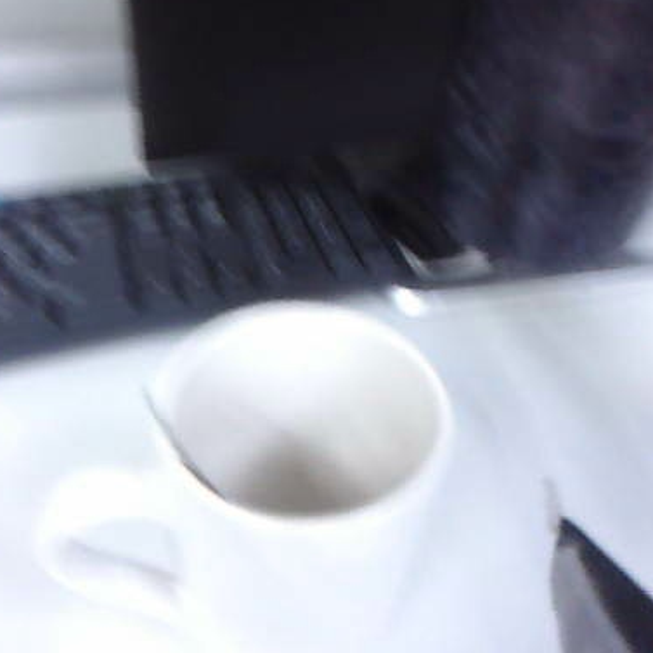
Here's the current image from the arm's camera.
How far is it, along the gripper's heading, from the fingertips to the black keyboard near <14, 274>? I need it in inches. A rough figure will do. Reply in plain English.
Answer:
Projected onto the approach axis, the distance from the fingertips to the black keyboard near <14, 274> comes to 11 inches.
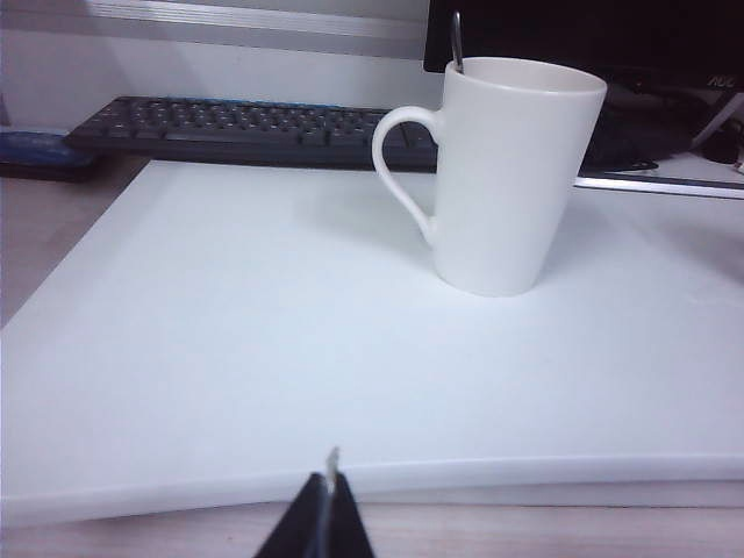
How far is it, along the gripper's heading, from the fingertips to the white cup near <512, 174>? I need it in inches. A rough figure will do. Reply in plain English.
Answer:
Projected onto the approach axis, the distance from the fingertips to the white cup near <512, 174> comes to 8 inches.
